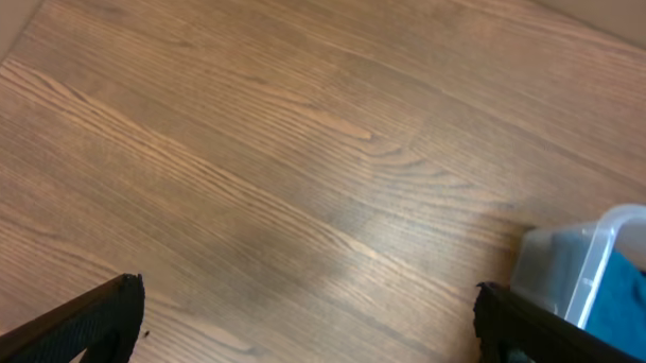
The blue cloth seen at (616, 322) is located 0.42 m from the end effector's fingertips.
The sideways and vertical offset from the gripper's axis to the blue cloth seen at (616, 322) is 0.32 m to the right and 0.22 m down.
